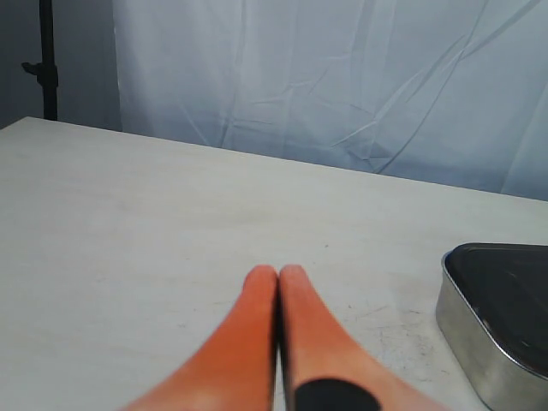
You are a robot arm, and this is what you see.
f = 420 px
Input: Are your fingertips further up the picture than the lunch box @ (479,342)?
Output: Yes.
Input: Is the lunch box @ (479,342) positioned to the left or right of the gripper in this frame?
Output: Looks like right.
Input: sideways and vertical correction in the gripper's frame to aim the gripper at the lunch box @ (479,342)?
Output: You'd move 15.5cm to the right and 15.3cm down.
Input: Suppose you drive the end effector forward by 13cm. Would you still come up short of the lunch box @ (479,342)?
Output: yes
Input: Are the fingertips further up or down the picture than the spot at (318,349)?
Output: In the picture, the fingertips appear further up.
